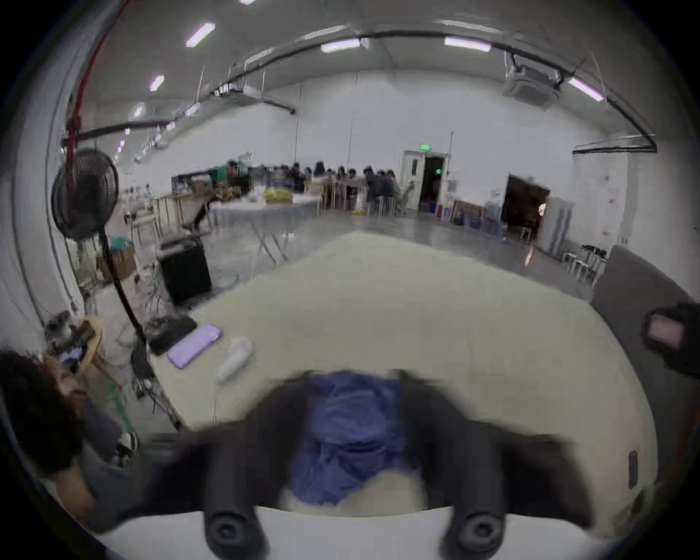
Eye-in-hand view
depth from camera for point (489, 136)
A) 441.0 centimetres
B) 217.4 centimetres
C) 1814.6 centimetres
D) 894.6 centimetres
A
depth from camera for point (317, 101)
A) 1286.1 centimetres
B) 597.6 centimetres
B
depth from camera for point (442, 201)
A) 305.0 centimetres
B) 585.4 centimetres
B
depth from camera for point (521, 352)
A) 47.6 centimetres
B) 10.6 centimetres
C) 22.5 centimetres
A
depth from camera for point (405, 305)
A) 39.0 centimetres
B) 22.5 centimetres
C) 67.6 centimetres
C
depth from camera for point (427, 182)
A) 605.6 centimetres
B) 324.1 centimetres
A
